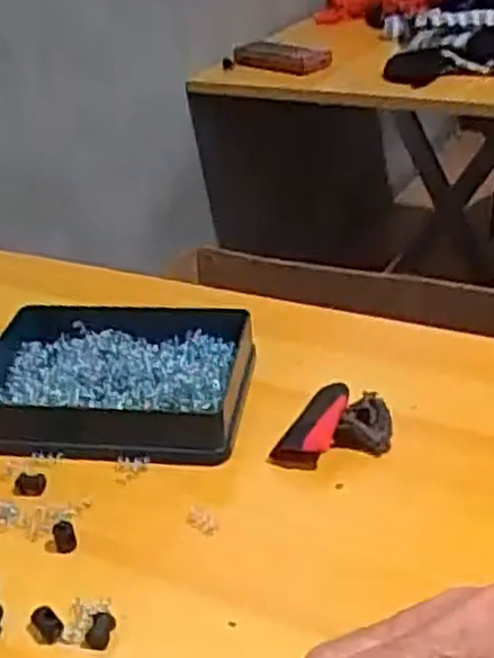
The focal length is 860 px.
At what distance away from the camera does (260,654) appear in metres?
0.334

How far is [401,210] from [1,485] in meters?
1.716

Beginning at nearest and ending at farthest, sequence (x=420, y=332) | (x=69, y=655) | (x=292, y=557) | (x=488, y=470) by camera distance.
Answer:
(x=69, y=655) < (x=292, y=557) < (x=488, y=470) < (x=420, y=332)

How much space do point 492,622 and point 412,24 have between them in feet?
3.574

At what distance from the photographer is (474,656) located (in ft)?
0.696

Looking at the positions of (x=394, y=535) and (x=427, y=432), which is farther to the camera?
(x=427, y=432)

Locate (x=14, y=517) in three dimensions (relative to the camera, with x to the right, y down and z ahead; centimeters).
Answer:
(-11.4, 9.2, 41.1)

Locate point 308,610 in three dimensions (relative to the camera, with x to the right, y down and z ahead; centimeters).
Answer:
(2.6, 11.8, 35.5)

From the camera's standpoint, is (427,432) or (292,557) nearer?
(292,557)

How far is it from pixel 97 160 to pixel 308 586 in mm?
873

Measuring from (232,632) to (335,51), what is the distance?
37.40 inches

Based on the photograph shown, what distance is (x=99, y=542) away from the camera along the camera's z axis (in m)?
0.394

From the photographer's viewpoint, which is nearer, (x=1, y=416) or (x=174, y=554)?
(x=174, y=554)

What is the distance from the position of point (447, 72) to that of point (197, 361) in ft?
2.218

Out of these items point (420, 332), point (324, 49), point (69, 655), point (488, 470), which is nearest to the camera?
point (69, 655)

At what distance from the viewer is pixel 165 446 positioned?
0.434 meters

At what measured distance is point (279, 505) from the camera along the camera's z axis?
0.411m

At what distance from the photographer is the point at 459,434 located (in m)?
0.454

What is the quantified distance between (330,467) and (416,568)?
0.076 m

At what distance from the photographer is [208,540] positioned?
390 millimetres

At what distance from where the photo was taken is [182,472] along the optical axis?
43.2cm

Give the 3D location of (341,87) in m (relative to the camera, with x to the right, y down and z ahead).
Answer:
(0.110, -0.281, 1.025)

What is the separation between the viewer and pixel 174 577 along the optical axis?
1.219 feet
